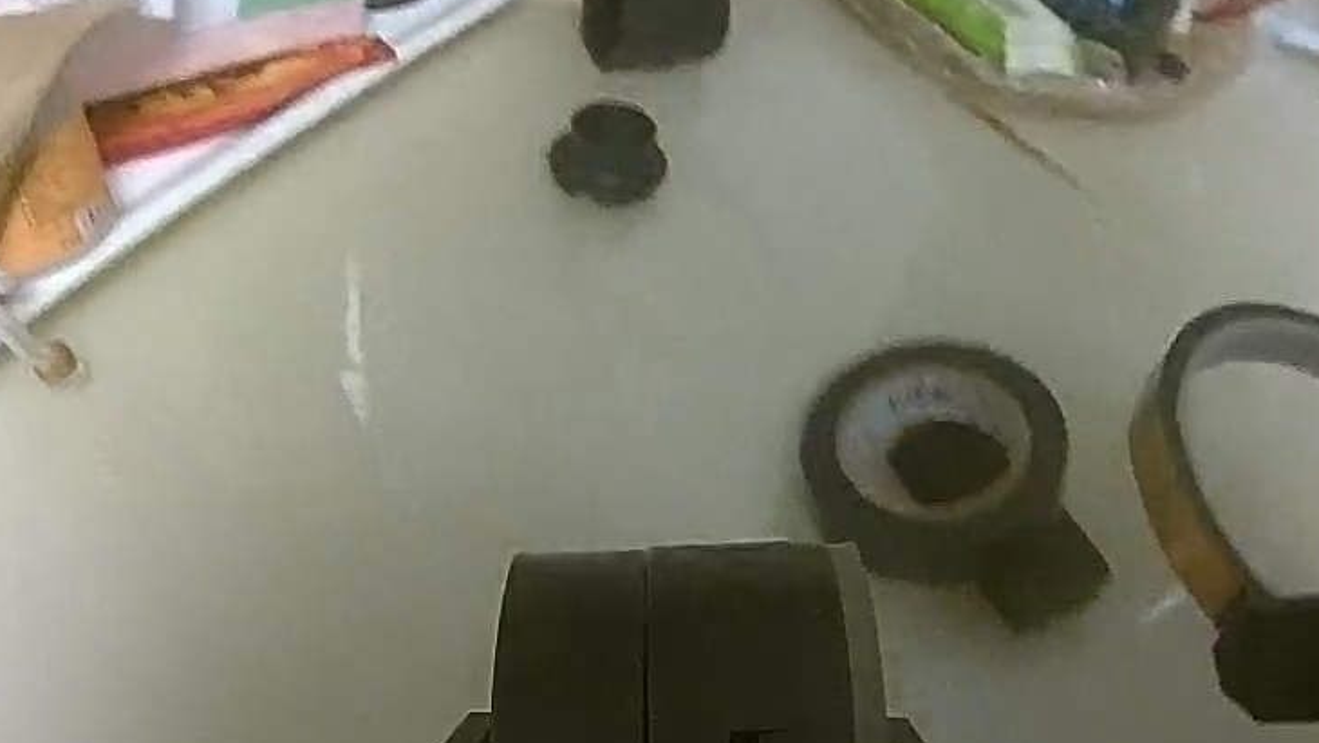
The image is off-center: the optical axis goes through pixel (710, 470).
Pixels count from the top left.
> What translation vector, in centimeters, points from the camera to the black tape roll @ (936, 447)? Axes: x right, y down, z forward.
[7.0, 0.2, 37.4]
